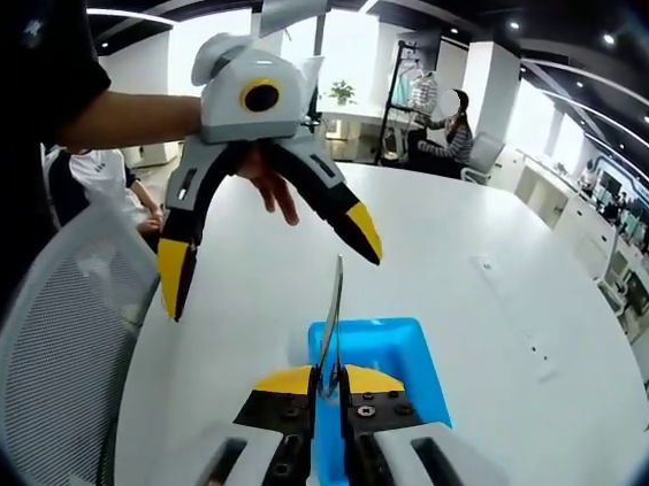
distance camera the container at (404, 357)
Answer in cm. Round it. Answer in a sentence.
The z-distance from the camera to the container at (404, 357) is 25 cm.
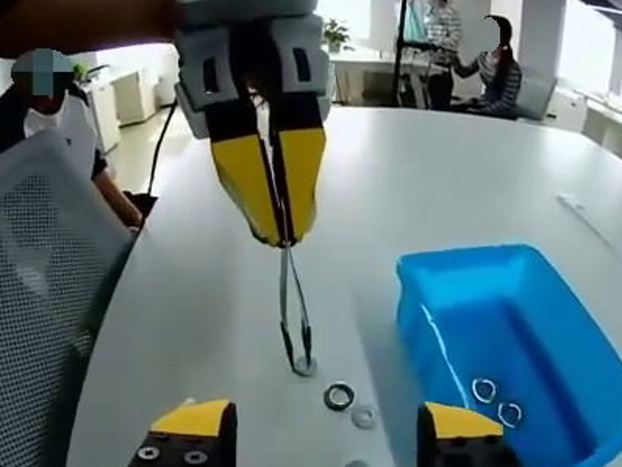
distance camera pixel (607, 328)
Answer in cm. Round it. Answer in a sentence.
The z-distance from the camera to pixel (607, 328) is 20 cm.
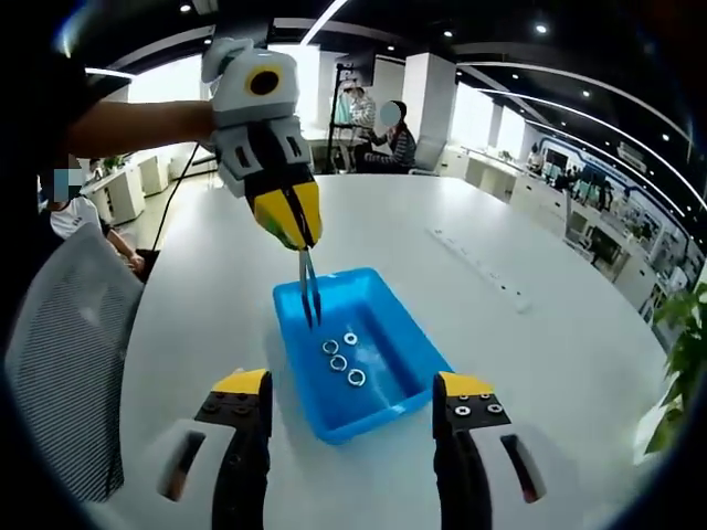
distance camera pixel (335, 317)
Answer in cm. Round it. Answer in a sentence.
The z-distance from the camera to pixel (335, 317) is 28 cm.
